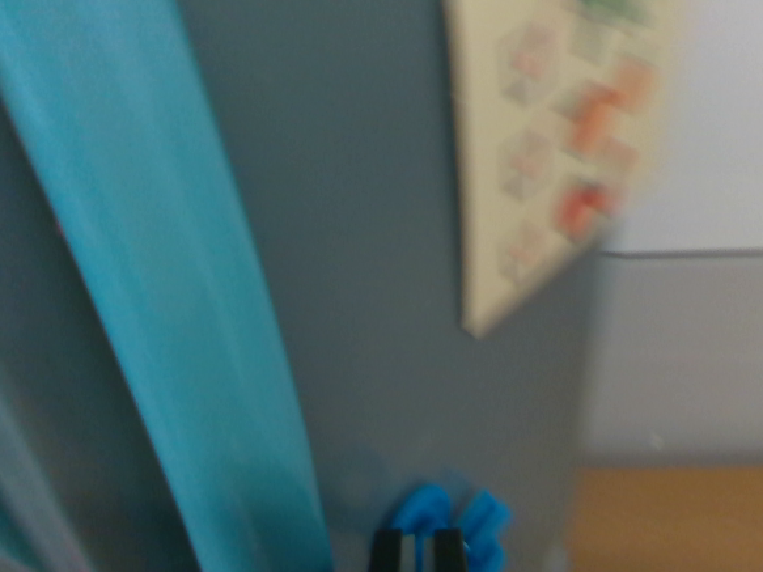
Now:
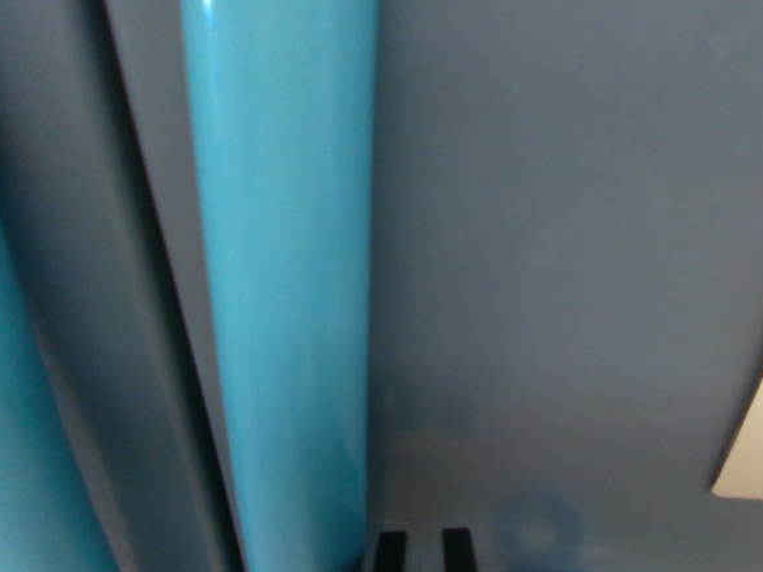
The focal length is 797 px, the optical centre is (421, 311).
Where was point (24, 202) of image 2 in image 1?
out of view
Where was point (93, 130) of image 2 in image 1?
out of view
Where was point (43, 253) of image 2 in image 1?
out of view
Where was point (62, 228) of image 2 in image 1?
out of view
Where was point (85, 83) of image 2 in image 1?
out of view
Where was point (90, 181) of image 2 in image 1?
out of view
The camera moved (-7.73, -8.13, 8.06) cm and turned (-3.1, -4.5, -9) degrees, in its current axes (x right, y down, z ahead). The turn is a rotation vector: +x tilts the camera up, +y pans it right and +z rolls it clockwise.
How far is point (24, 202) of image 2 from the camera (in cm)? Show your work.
Match in image 1: out of view, so can't triangulate
Estimated depth ≈ 13.2 cm
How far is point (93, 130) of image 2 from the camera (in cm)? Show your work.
Match in image 1: out of view, so can't triangulate
Estimated depth ≈ 12.6 cm
